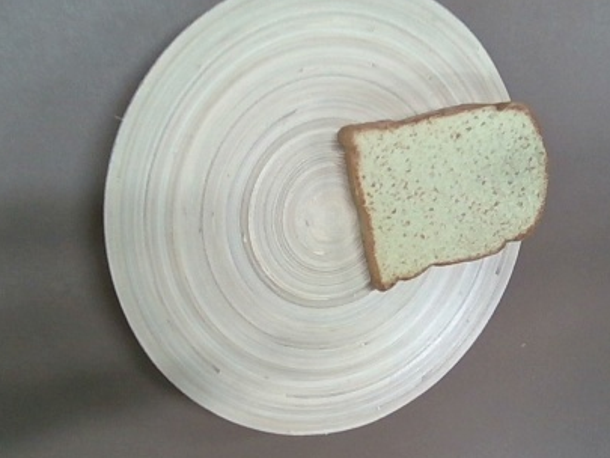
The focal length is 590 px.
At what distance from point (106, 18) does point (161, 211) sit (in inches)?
4.25

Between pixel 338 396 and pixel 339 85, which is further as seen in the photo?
pixel 338 396

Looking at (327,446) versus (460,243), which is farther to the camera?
(327,446)

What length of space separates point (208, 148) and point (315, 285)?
11.9cm

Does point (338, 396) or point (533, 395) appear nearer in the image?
point (338, 396)

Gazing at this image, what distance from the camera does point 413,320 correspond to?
43.6 centimetres

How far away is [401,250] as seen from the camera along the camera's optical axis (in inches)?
16.09

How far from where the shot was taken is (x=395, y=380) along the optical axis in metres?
0.43

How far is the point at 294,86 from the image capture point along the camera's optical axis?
0.37m

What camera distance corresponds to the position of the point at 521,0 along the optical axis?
455 mm

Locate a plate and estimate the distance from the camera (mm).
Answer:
[280,348], 397 mm

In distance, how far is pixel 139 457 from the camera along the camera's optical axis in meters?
0.39

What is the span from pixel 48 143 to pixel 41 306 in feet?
0.30

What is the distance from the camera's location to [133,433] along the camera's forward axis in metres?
0.38

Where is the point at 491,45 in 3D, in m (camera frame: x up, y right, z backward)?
(0.141, 0.145, -0.452)

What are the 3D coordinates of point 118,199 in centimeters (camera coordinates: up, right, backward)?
(1.5, -10.2, -33.4)

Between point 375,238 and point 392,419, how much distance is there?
0.556ft

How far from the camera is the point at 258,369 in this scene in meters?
0.39

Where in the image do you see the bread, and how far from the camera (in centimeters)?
(448,195), 40.7 centimeters
